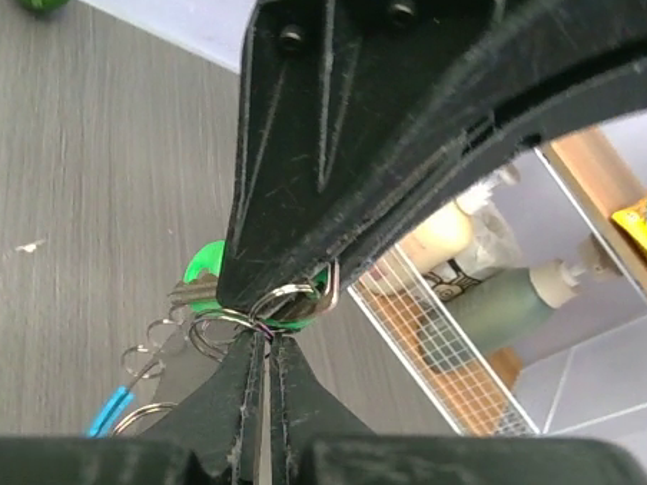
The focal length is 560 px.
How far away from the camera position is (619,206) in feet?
1.644

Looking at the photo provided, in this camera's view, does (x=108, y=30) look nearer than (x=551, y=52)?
No

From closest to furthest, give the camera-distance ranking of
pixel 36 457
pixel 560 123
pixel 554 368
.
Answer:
pixel 36 457 → pixel 560 123 → pixel 554 368

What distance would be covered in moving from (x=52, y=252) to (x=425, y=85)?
355mm

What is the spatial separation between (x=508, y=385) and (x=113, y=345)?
0.509m

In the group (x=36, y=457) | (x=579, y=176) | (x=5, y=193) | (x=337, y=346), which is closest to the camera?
(x=36, y=457)

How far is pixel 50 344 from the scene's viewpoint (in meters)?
0.363

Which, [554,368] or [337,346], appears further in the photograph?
[554,368]

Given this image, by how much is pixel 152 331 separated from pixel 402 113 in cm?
34.1

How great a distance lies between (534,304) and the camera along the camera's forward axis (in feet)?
1.807

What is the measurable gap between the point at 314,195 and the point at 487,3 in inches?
2.14

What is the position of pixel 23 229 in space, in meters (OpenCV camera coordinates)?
(-0.221, -0.010, 0.395)

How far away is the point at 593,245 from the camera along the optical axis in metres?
0.507

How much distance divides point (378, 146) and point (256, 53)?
0.044 m

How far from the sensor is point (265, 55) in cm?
14.7

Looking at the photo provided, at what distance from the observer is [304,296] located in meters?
0.136

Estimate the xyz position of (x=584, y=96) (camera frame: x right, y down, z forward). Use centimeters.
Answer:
(5.8, -3.3, 13.3)

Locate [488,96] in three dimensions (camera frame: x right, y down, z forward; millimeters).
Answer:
(34, -31, 123)

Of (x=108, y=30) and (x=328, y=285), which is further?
(x=108, y=30)

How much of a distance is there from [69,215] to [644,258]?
46.1cm

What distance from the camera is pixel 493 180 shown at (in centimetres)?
53.9

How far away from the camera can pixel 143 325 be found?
0.419 meters

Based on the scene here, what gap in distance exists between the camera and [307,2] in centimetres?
14.0
